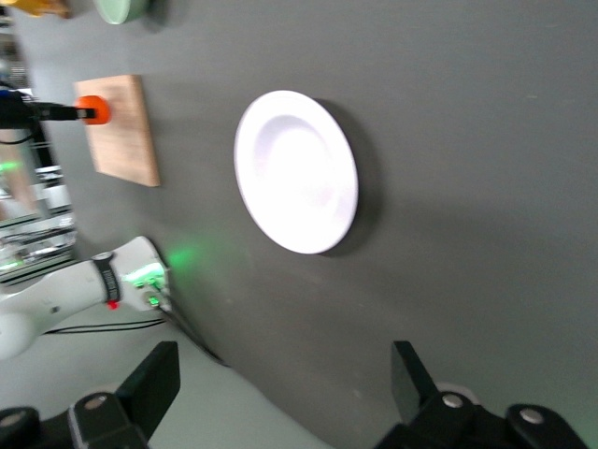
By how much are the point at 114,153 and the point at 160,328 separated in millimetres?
483

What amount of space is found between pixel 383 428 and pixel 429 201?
1.242ft

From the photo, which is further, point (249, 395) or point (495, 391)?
point (249, 395)

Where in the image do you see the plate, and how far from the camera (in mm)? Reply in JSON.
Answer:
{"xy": [294, 172], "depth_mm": 507}

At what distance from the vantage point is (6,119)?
65.5 centimetres

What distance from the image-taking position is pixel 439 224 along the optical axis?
0.40m

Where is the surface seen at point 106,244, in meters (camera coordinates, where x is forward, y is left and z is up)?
(1.205, 0.657, -0.063)

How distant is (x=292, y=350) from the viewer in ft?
2.16

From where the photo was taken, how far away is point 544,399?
1.229 ft

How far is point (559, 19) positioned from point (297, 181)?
322 mm

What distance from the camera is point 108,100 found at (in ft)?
2.73

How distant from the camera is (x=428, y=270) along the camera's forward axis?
1.387ft

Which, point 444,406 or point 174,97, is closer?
point 444,406

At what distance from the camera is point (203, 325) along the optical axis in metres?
0.89

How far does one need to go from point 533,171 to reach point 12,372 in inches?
44.40

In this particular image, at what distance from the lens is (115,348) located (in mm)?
937

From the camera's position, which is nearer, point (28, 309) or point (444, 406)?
point (444, 406)

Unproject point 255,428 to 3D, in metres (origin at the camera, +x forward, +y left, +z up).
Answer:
(0.722, 0.093, -0.408)
